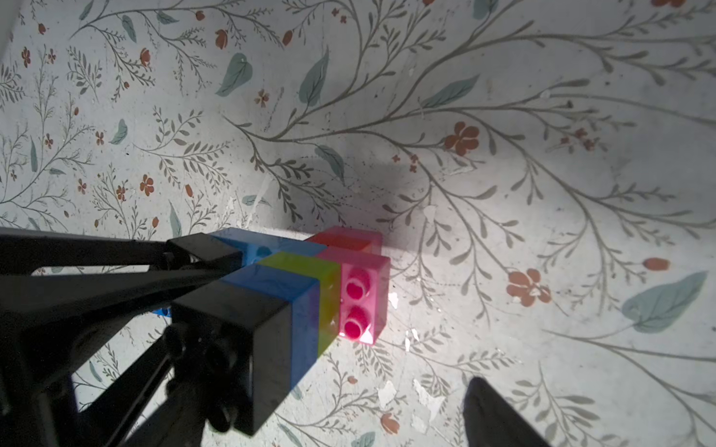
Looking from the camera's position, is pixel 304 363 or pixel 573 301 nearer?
pixel 304 363

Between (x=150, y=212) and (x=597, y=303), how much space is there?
30.4 centimetres

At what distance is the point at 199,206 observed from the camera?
0.785ft

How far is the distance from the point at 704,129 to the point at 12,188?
0.558 metres

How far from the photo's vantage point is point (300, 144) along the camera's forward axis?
0.654ft

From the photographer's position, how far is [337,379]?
218 mm

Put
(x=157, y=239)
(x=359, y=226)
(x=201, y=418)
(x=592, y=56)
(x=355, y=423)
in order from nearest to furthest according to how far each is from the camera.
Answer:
1. (x=201, y=418)
2. (x=592, y=56)
3. (x=359, y=226)
4. (x=355, y=423)
5. (x=157, y=239)

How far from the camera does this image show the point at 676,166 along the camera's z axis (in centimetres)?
13.9

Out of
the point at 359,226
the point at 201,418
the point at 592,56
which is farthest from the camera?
the point at 359,226

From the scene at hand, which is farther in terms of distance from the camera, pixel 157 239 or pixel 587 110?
pixel 157 239

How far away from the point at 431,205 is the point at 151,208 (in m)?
0.226

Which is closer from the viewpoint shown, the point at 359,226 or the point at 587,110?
the point at 587,110

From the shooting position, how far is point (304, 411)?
0.234 metres

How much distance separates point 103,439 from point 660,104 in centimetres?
23.8

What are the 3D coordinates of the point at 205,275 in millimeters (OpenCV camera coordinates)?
(-65, 20, 135)

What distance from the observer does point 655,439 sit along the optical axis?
160 mm

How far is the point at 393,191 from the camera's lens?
0.184 metres

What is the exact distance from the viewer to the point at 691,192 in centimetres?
13.9

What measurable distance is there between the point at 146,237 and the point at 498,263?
0.883ft

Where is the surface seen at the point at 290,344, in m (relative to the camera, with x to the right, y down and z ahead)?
(-0.022, 0.036, 0.103)

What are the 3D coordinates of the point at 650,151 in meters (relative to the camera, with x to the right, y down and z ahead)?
(0.121, -0.028, 0.141)

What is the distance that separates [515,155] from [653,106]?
5.2cm

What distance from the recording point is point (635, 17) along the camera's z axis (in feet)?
0.443
